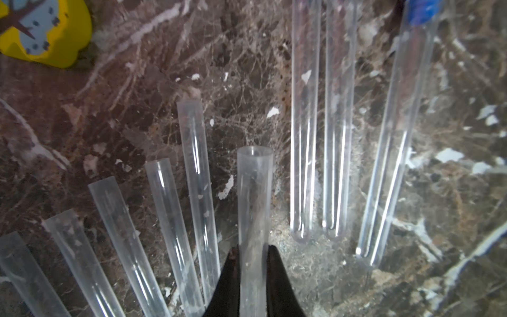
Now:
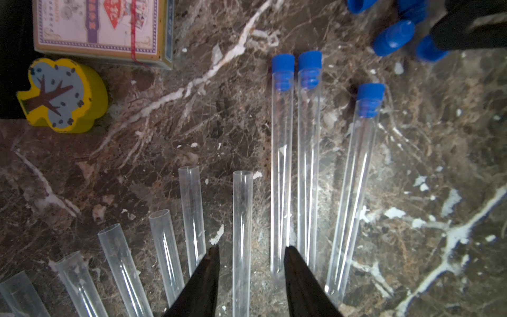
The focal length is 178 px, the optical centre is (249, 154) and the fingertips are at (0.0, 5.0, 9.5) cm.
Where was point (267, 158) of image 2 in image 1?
[285, 90]
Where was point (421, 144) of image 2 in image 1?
[491, 60]
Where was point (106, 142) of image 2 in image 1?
[93, 78]
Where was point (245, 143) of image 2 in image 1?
[258, 71]
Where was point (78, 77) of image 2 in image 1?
out of view
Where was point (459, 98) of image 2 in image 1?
out of view
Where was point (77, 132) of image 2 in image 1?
[59, 67]
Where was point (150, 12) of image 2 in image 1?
out of view
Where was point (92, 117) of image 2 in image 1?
[73, 46]
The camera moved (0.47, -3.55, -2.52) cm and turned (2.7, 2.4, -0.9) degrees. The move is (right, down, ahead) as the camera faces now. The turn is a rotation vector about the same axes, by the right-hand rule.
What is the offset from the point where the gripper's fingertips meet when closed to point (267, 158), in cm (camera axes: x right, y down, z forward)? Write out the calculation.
Same point in image 1: (285, 90)
Lens distortion: small
Without the rotation = (285, 90) rotated by (-2.7, -2.4, 0.9) degrees = (278, 100)
Disparity in y = 100 - 158 = -58 px
Pixels from centre = 100 - 154 = -54 px
Depth = (focal length * move down - pixels from centre * move ahead) / disparity = (178 * (-3.55) - (-54) * (-2.52)) / (-58) = (-631.9 - 136.08) / (-58) = -767.98 / (-58) = 13.2 cm
Right of the camera = (x - centre x) * depth / focal length = (267 - 249) * 13.2 / 178 = 1.3 cm
Down from the camera = (y - centre y) * depth / focal length = (158 - 154) * 13.2 / 178 = 0.3 cm
From the fingertips = (right, down, depth) - fingertips = (1.3, 0.3, 13.2) - (0.0, 5.0, 9.5) = (1.3, -4.7, 3.7) cm
Would the fingertips close on that exact spot? no
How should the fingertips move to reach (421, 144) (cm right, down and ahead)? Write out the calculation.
Same point in image 1: (491, 60)
Lens distortion: small
Without the rotation = (491, 60) rotated by (-2.7, -2.4, 0.9) degrees = (467, 78)
Disparity in y = 78 - 144 = -66 px
Pixels from centre = 78 - 154 = -76 px
Depth = (focal length * move down - pixels from centre * move ahead) / disparity = (178 * (-3.55) - (-76) * (-2.52)) / (-66) = (-631.9 - 191.52) / (-66) = -823.42 / (-66) = 12.5 cm
Right of the camera = (x - centre x) * depth / focal length = (421 - 249) * 12.5 / 178 = 12.1 cm
Down from the camera = (y - centre y) * depth / focal length = (144 - 154) * 12.5 / 178 = -0.7 cm
From the fingertips = (right, down, depth) - fingertips = (12.1, -0.7, 12.5) - (0.0, 5.0, 9.5) = (12.1, -5.7, 3.0) cm
Would the fingertips close on that exact spot? no
